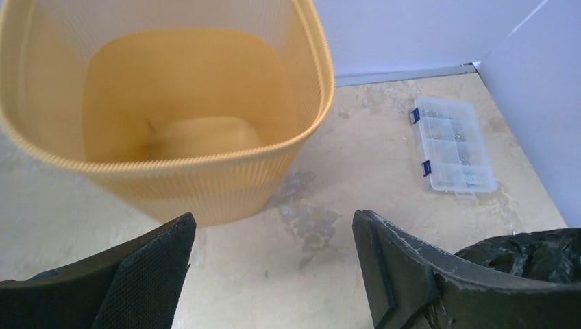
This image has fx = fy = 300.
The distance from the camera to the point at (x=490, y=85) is 75.5 cm.
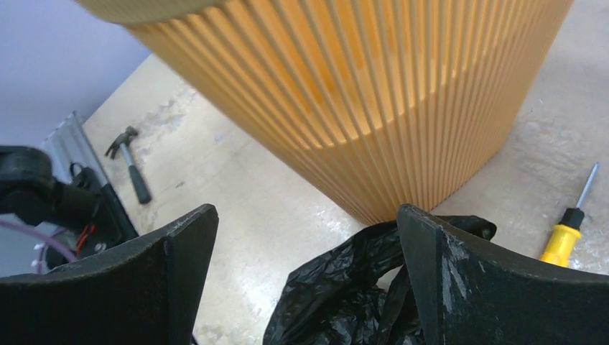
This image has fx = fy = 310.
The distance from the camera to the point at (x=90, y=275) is 6.5 cm.
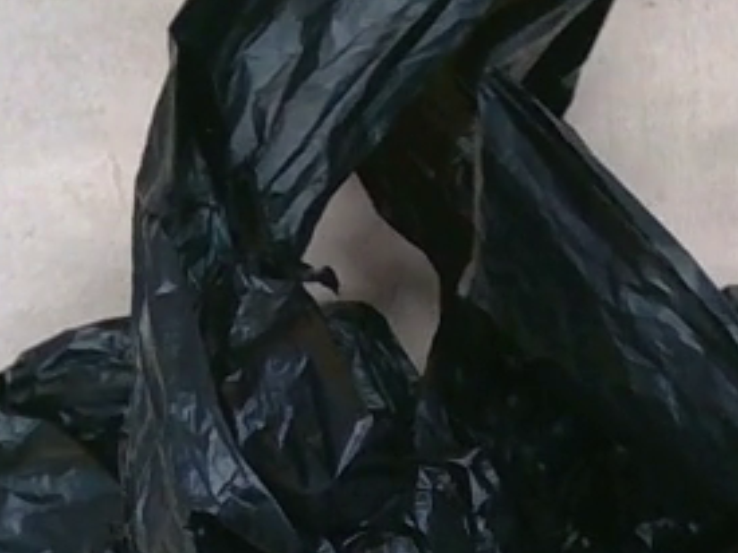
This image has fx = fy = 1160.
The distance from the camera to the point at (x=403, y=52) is 18.0 cm.
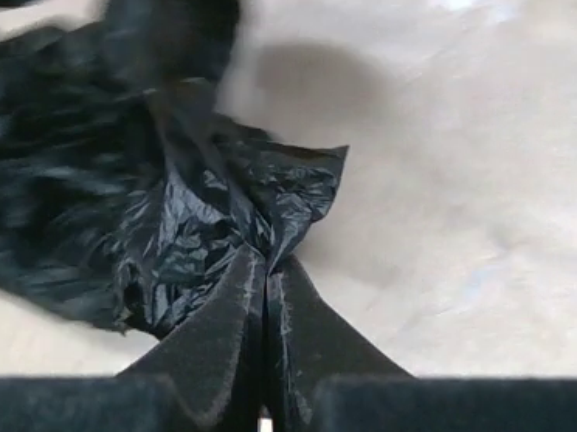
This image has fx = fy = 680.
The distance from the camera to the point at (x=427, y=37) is 31.6 cm.
